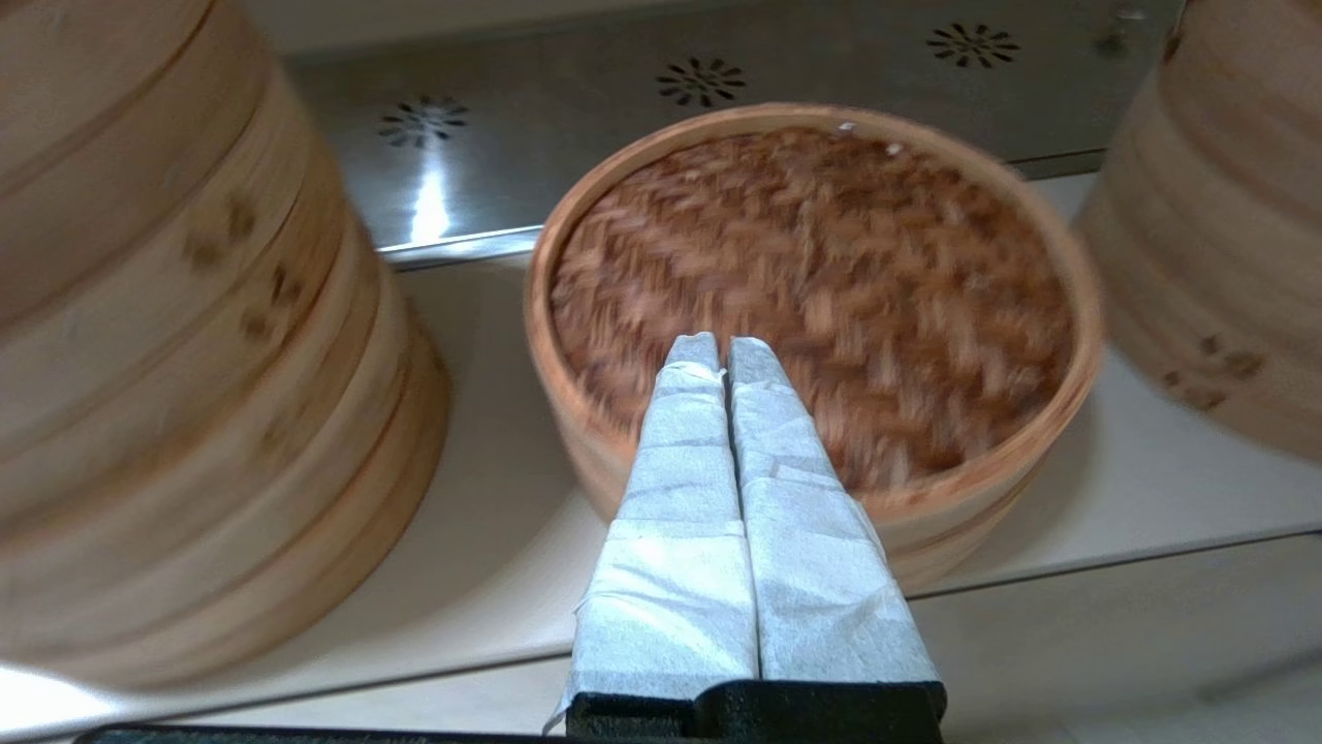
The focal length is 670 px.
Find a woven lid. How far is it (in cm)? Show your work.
Location: (806, 239)
Edges: (563, 246), (1069, 361)
Size in the image = √((1069 − 563)² + (361 − 246)²) = 519 px
Physical size ≈ 24.5 cm
Depth = focal length × physical size / size in the image = 670 × 24.5 / 519 = 31.6 cm
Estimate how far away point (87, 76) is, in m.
0.186
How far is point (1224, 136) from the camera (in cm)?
30.9
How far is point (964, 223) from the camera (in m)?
0.342
